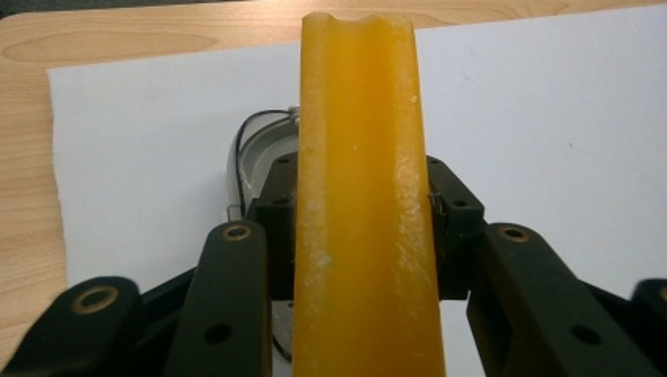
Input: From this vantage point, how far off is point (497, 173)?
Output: 0.251 m
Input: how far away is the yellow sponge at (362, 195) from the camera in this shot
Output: 0.081 m
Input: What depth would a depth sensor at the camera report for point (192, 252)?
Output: 0.190 m
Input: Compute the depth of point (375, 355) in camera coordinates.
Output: 0.069 m
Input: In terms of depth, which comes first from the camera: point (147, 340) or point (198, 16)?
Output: Point (147, 340)
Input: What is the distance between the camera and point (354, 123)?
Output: 0.086 m
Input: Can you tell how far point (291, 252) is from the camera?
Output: 0.083 m
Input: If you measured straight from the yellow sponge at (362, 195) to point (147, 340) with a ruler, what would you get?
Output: 0.052 m
